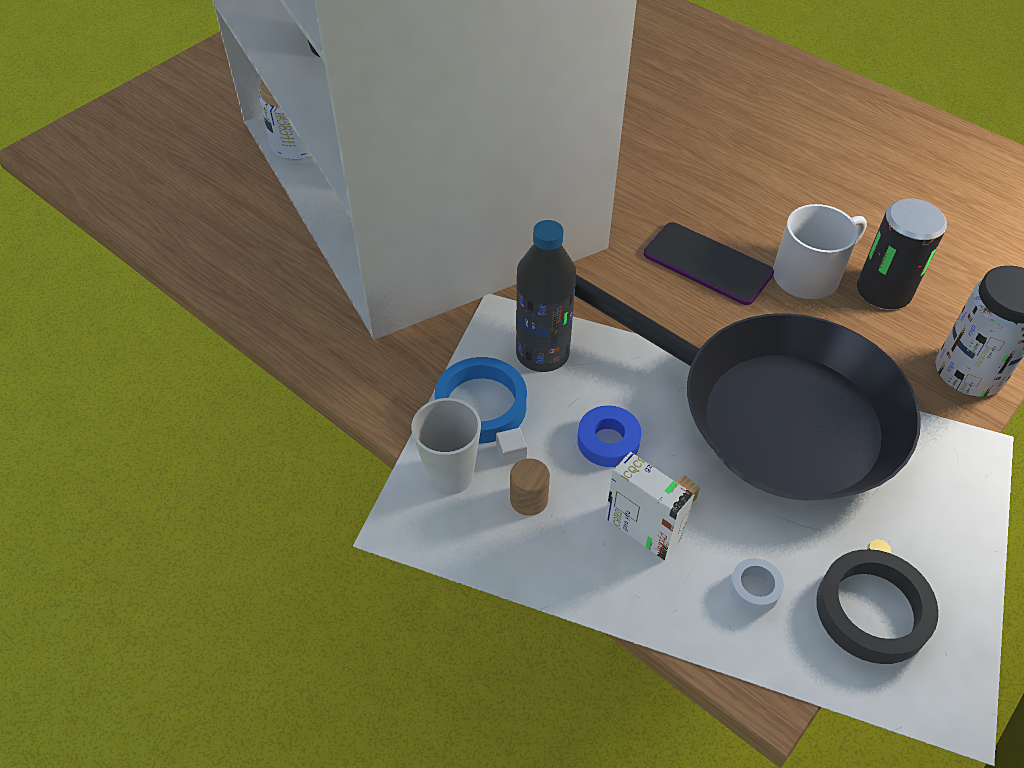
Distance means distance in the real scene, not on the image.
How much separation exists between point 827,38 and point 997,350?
2.170 m

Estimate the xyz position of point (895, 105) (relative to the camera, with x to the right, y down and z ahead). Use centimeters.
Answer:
(55.3, -40.1, 139.1)

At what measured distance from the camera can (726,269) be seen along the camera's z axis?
1.176 m

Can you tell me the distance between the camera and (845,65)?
2796 millimetres

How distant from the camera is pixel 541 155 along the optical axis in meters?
1.034

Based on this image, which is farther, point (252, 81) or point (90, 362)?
point (90, 362)

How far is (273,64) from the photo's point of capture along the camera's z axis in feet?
3.693

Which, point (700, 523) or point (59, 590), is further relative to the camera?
point (59, 590)

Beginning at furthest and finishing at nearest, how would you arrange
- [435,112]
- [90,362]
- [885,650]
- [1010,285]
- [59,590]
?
[90,362] → [59,590] → [1010,285] → [435,112] → [885,650]

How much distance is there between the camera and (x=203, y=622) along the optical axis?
173.9cm

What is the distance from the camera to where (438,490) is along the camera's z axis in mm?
984

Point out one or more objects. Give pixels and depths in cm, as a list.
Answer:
- phone (709, 263): 118.2 cm

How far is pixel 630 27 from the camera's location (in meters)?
0.966

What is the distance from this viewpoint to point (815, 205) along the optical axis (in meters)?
1.144

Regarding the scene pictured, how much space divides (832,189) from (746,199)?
119 mm

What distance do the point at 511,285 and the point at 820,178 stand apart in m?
0.459

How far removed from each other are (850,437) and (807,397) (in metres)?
0.064

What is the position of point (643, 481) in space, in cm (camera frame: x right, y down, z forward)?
(12.1, 9.0, 89.1)
